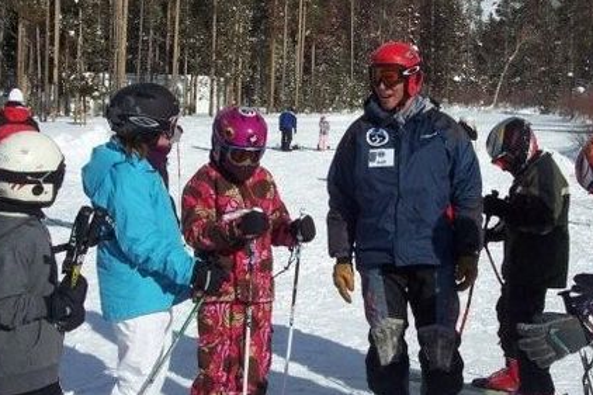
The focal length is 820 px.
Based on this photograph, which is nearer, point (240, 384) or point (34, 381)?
point (34, 381)

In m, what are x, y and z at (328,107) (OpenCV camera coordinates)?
(2.05, -5.80, 52.64)

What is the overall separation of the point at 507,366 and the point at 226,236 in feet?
8.17

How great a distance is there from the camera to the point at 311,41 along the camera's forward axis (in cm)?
5565

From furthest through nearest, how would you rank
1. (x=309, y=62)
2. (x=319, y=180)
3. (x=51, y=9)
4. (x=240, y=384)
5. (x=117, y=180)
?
(x=309, y=62), (x=51, y=9), (x=319, y=180), (x=240, y=384), (x=117, y=180)

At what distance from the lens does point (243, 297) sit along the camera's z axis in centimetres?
421

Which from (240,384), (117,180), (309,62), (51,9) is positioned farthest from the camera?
(309,62)

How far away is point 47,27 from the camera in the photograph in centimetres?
4096

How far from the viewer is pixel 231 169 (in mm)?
4166

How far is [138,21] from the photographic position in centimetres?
5360

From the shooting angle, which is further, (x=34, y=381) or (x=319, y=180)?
(x=319, y=180)

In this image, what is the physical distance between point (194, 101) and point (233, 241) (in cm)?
4715

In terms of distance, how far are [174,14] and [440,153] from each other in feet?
150

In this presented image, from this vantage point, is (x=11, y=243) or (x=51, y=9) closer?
(x=11, y=243)

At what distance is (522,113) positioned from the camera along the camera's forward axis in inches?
2577

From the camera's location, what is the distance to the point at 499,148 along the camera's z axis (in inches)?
184

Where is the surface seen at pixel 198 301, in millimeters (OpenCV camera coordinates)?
(-457, 487, 3851)

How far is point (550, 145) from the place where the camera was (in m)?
33.1

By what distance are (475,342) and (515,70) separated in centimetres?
7460

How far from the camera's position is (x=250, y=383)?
14.0 ft

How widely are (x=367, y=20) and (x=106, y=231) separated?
202 ft

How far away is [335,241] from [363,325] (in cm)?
305

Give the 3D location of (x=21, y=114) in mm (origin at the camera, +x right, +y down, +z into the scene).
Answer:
(-2600, -786, 7855)
